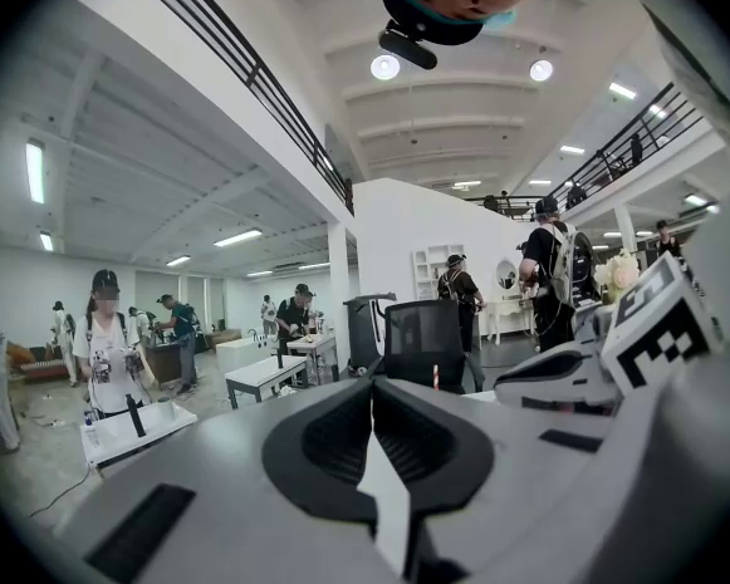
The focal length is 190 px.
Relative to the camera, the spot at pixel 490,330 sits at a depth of 338 cm.
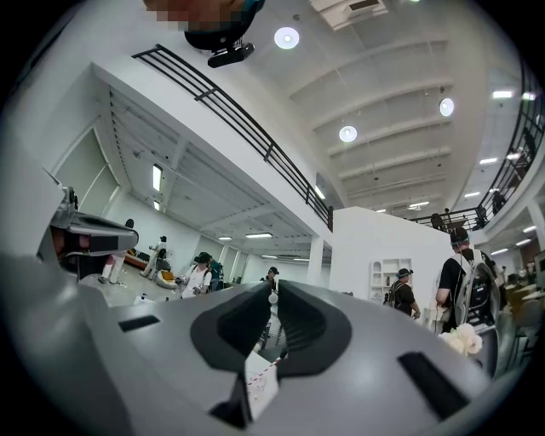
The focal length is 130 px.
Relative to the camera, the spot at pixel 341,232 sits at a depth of 393 cm.
